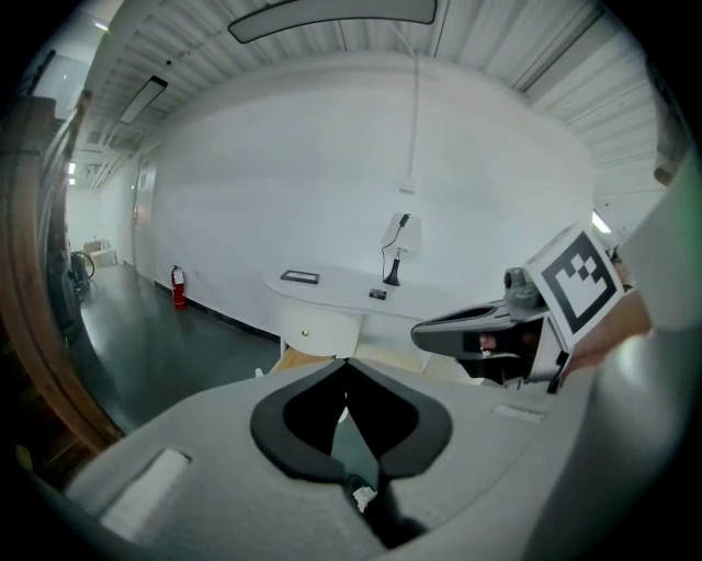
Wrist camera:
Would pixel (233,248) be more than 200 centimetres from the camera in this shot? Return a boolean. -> false
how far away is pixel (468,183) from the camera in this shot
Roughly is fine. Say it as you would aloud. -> eighty-two centimetres
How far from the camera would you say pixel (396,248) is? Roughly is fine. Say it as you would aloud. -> ninety-one centimetres
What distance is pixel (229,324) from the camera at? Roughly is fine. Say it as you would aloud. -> one hundred thirty-six centimetres
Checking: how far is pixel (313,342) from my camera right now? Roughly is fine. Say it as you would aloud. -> sixty-three centimetres
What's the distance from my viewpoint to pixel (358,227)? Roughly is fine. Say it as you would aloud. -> one hundred centimetres
